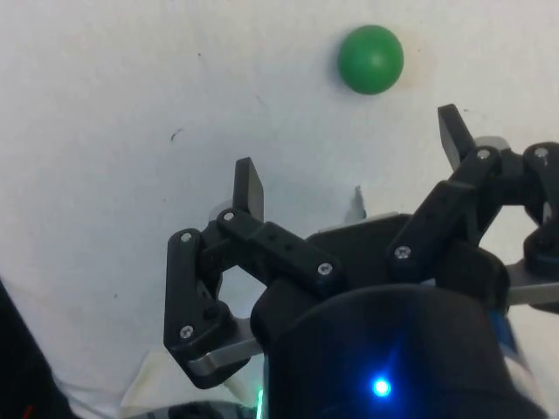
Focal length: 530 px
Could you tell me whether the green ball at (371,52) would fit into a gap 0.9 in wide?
Nope.
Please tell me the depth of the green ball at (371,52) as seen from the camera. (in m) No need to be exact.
0.34 m.
